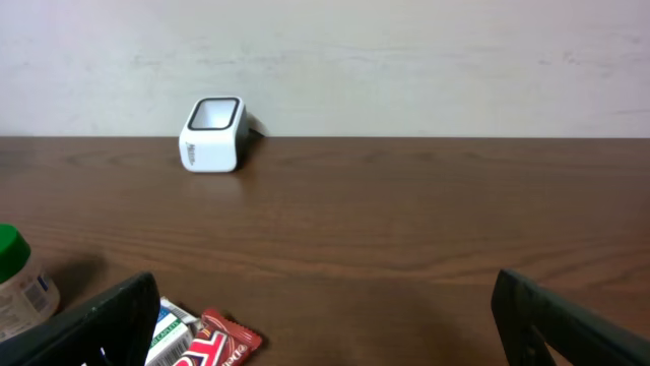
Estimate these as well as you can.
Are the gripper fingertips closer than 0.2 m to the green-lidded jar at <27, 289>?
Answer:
no
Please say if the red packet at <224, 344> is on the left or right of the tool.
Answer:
left
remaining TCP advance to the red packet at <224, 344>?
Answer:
91 mm
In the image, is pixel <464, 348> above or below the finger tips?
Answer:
below
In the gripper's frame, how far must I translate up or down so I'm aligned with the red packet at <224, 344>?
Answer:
129 mm down
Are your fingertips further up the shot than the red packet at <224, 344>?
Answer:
yes
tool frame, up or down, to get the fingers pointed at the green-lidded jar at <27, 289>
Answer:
down
